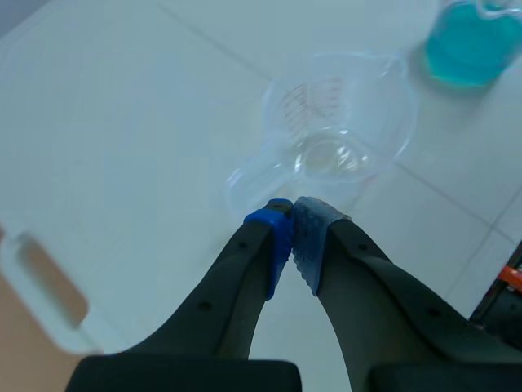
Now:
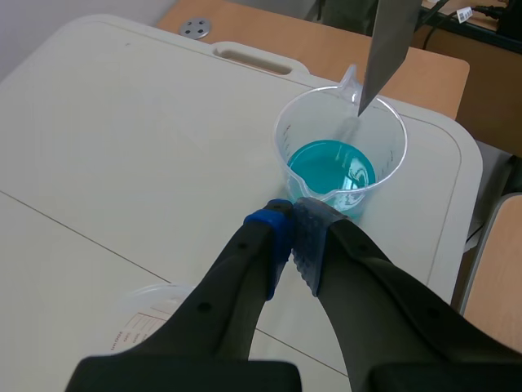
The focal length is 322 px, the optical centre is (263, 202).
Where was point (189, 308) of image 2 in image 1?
on the gripper
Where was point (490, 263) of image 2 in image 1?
out of view
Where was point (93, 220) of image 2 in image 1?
[226, 42]
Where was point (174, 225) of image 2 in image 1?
[300, 58]
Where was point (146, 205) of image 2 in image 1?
[276, 37]
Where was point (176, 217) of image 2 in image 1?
[303, 52]
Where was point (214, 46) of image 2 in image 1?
out of view
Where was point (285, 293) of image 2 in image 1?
[397, 130]
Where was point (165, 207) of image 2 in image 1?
[294, 42]
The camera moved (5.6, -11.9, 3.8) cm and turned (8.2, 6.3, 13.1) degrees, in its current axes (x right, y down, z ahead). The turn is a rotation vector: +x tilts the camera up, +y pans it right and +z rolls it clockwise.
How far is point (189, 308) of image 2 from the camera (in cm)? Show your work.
Match in image 1: it moves with the camera, so can't triangulate
Depth ≈ 6.9 cm
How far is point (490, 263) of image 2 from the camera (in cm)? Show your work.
Match in image 1: out of view, so can't triangulate
Depth ≈ 48.7 cm
